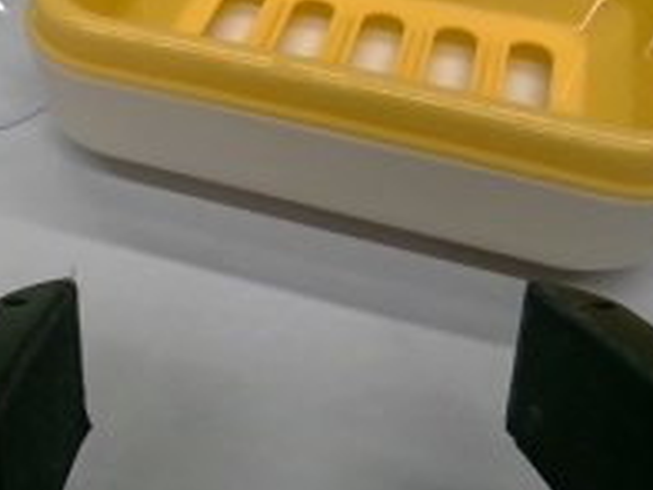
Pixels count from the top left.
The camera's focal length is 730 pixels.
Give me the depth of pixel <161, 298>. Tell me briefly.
Looks like 13.5cm.

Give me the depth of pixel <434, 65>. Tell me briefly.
Looks like 17.9cm.

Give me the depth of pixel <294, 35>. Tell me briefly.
Looks like 18.1cm.

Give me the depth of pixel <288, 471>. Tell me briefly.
Looks like 11.6cm.

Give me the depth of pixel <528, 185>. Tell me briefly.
Looks like 12.5cm.

